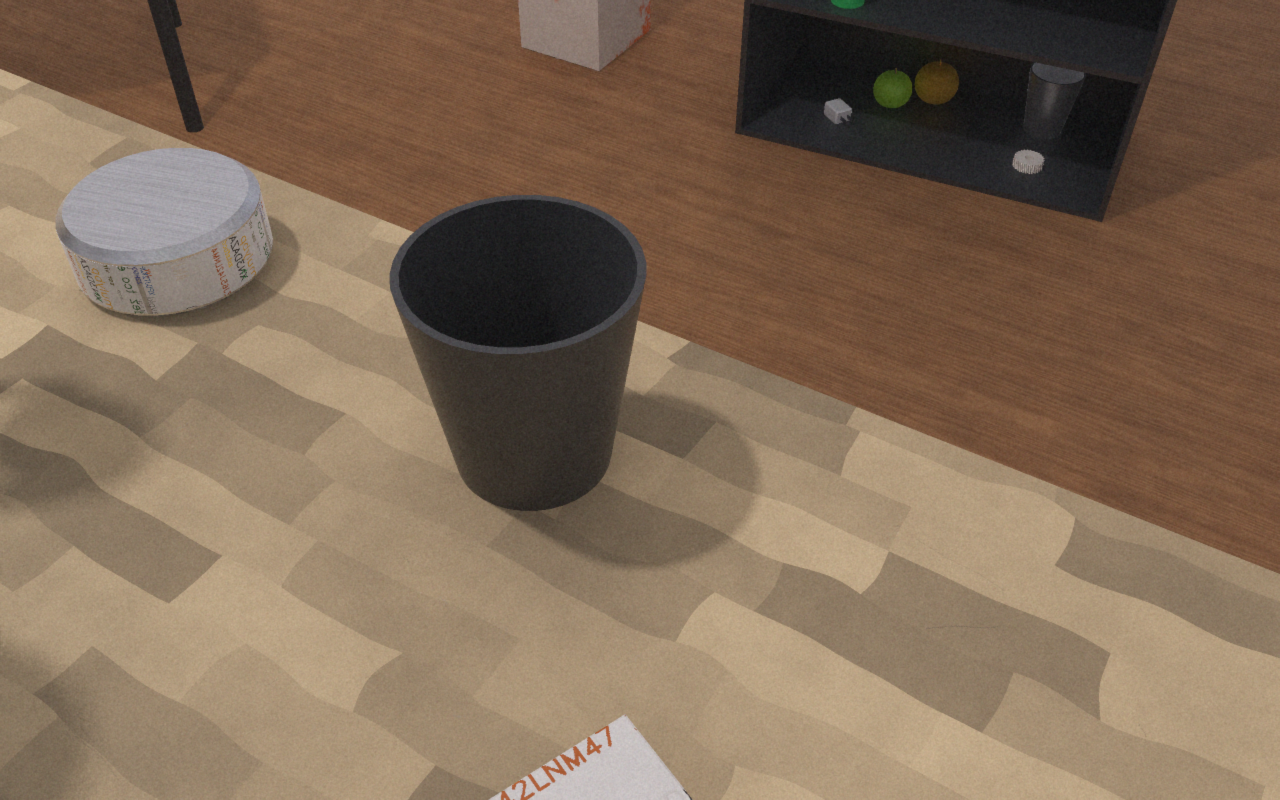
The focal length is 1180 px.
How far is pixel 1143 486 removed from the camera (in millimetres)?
1386

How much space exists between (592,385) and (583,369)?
0.01 metres

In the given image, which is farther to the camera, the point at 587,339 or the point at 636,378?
the point at 636,378

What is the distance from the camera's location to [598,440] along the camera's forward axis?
41.6 cm

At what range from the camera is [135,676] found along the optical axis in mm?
380

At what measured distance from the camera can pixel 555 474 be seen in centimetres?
41.5

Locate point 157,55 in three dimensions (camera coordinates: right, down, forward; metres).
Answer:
(-0.857, -0.612, 2.104)

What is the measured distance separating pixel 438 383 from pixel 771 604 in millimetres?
134

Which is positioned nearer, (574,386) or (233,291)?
(574,386)

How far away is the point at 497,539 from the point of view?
0.42 meters

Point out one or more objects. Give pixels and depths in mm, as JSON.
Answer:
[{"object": "can", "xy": [165, 231], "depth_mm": 492}]

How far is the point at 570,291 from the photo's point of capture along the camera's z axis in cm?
43.6

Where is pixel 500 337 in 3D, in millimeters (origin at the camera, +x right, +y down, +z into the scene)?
(-53, -24, 448)

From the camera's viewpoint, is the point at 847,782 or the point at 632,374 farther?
the point at 632,374

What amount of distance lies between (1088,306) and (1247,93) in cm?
71.2

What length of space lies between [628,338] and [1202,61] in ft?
6.80

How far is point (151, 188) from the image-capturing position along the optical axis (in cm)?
51.4

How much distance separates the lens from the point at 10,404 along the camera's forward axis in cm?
46.8
